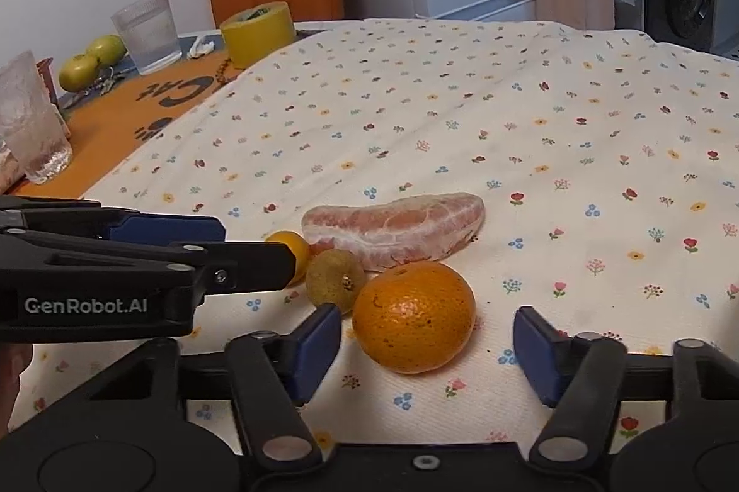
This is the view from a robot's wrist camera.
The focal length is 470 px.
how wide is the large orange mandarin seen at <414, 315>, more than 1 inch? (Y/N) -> Y
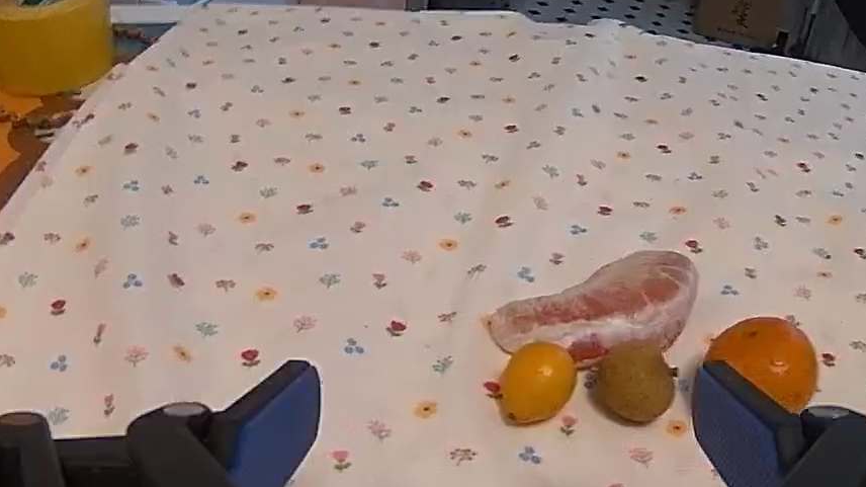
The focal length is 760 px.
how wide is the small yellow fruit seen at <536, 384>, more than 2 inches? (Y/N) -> N
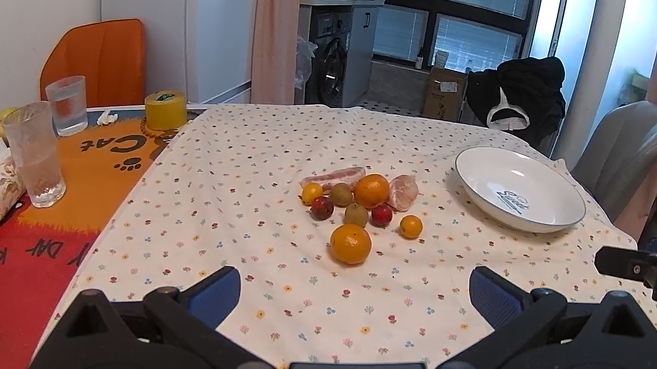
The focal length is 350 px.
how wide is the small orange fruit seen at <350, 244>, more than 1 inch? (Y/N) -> Y
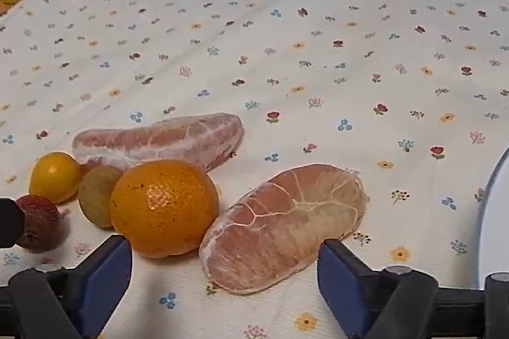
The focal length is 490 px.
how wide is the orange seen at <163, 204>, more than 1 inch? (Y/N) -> Y
